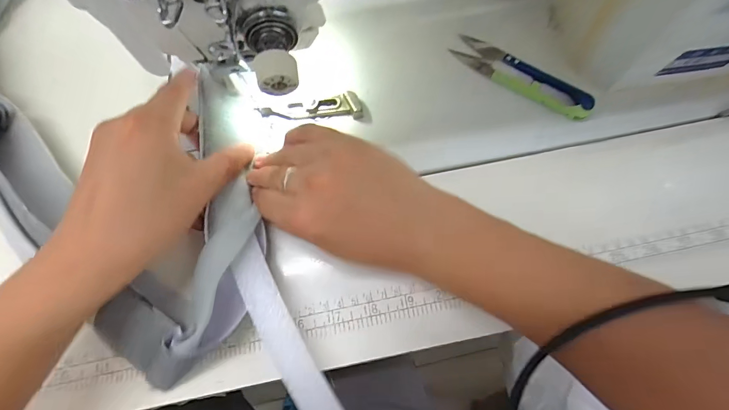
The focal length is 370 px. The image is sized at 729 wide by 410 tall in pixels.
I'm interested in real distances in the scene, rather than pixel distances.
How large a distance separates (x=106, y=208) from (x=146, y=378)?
0.400 feet

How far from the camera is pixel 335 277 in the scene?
262 millimetres

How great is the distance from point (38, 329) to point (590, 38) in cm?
40.2

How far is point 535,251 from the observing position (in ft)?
0.715

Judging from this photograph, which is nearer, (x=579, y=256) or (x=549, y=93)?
(x=579, y=256)

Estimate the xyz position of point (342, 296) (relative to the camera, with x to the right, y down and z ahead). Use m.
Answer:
(-0.016, 0.064, 0.258)

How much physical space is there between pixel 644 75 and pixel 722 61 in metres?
0.063

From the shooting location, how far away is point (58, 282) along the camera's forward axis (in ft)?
0.579

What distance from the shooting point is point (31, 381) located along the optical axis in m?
0.183

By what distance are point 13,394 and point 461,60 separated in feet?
1.157

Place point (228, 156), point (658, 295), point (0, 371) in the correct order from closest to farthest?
point (0, 371)
point (658, 295)
point (228, 156)

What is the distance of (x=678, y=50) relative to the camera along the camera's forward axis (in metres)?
0.265

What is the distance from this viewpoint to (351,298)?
0.257 metres

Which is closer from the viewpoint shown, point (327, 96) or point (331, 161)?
point (331, 161)

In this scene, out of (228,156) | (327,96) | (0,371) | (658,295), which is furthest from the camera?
(327,96)

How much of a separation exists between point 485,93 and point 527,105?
3.5 cm

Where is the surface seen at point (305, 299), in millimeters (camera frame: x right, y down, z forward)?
(-41, 66, 258)

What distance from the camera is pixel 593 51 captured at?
292mm

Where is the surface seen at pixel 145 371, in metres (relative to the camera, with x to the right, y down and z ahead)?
(-0.141, 0.107, 0.237)

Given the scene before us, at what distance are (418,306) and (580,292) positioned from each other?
100mm

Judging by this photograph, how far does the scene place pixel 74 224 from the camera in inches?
7.43

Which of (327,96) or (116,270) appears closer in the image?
(116,270)

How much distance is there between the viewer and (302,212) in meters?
0.202
